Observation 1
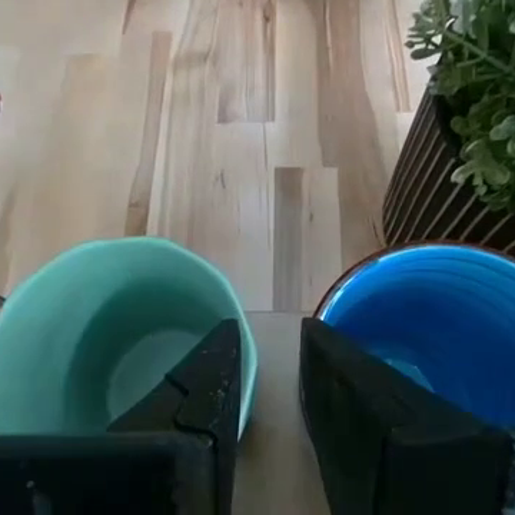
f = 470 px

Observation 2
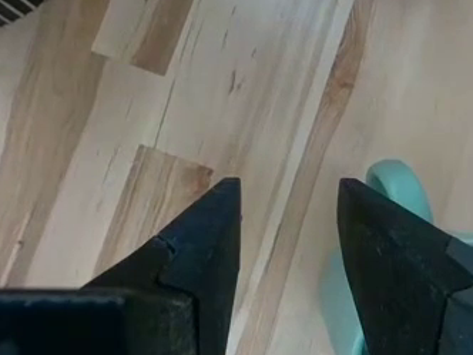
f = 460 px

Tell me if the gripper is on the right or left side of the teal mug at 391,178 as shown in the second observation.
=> left
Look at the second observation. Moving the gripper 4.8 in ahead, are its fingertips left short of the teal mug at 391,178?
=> no
